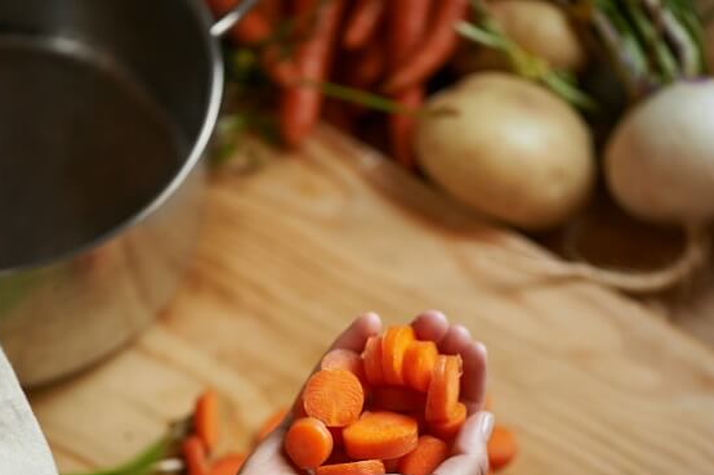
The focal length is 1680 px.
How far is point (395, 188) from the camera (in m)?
0.963
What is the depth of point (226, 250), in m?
0.937
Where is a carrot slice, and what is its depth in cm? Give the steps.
Position in the image: (380, 437)
Opposite edges: (344, 442), (418, 430)
Size in the image = √((418 - 344)² + (442 - 430)²) = 75 px
Actual size ≈ 3.1 cm
Distance = focal length × actual size / size in the image = 1680 × 3.1 / 75 = 69.4 cm
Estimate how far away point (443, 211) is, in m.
0.951
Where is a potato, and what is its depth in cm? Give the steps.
Position in the image: (508, 149)
Opposite edges: (428, 104), (590, 191)
Size in the image = √((590 - 428)² + (191 - 104)²) = 184 px
Actual size ≈ 10.3 cm
Distance = focal length × actual size / size in the image = 1680 × 10.3 / 184 = 94.0 cm
